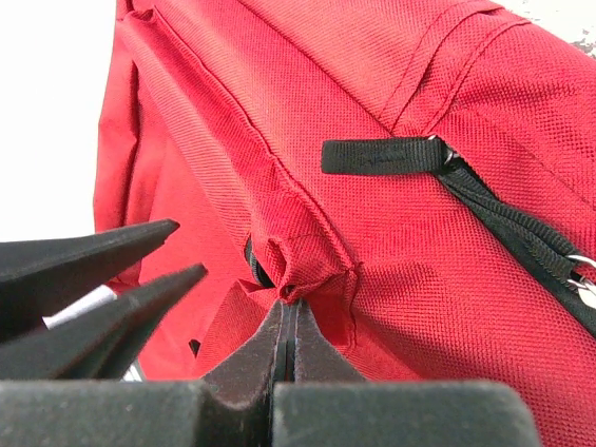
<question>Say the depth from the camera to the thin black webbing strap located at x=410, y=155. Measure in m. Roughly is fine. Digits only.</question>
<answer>0.14</answer>
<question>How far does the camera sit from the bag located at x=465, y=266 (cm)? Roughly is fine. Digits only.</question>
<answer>13</answer>
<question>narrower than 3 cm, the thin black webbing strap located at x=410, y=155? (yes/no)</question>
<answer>yes</answer>
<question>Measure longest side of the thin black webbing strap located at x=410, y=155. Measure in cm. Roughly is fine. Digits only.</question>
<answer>4</answer>
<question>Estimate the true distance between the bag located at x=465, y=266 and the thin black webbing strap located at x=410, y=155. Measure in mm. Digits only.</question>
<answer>42</answer>
